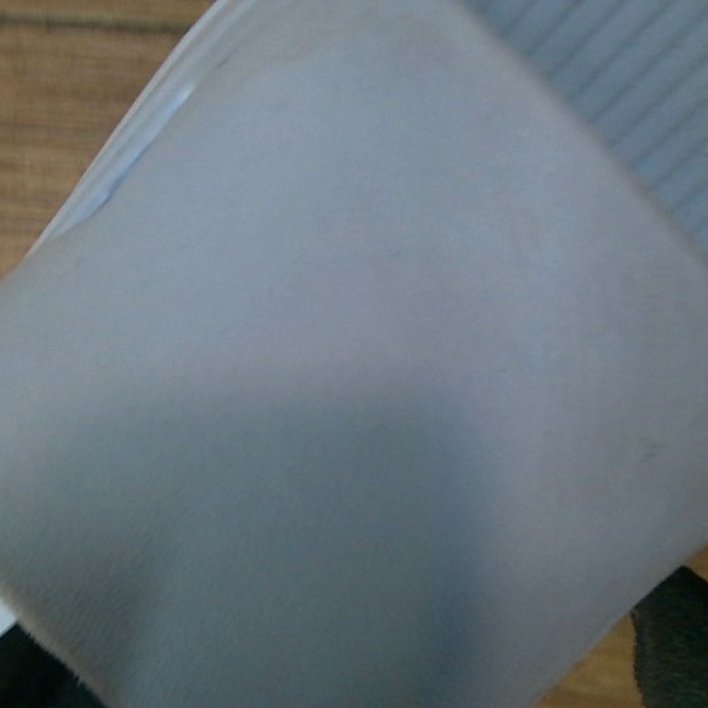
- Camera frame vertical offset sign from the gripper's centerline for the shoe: up
